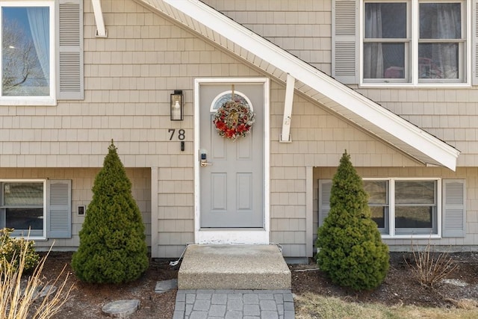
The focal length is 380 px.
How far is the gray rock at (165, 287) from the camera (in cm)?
425.4
